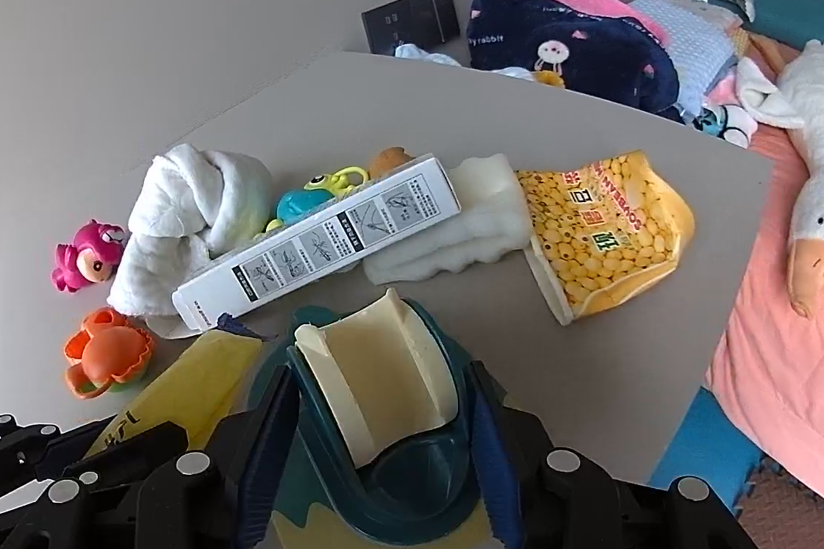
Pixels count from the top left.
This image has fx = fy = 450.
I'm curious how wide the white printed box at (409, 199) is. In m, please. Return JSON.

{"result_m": 0.027}

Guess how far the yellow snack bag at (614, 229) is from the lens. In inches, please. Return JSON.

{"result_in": 7.8}

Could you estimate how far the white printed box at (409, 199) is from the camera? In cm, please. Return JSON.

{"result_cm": 18.6}

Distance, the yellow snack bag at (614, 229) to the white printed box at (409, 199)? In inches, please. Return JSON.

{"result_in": 4.0}

